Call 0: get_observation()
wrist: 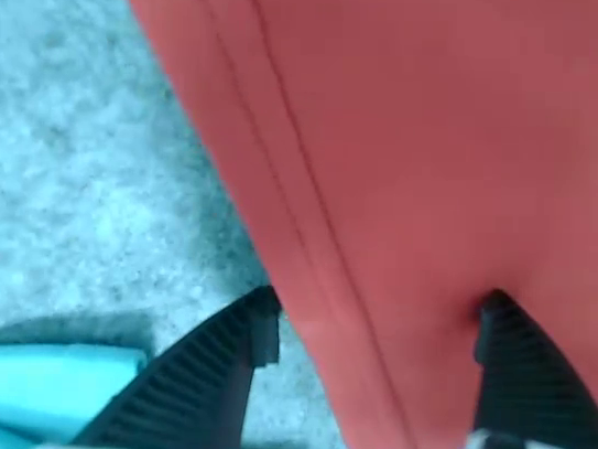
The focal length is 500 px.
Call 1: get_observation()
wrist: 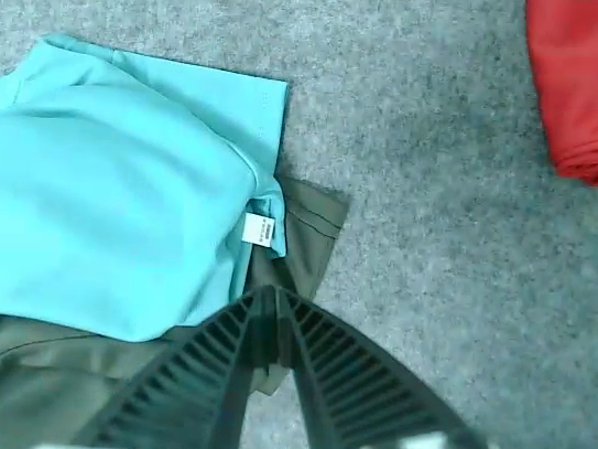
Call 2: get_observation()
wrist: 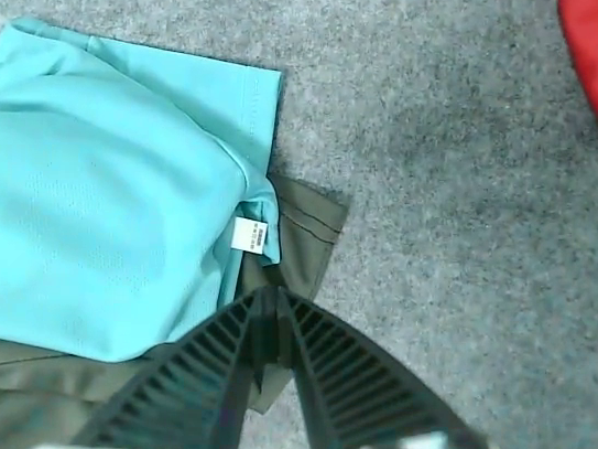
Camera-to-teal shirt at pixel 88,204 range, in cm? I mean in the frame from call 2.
18.3
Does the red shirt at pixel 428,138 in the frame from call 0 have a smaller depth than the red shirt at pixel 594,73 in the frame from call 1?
yes
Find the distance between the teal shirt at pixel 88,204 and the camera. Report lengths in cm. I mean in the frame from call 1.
20.1
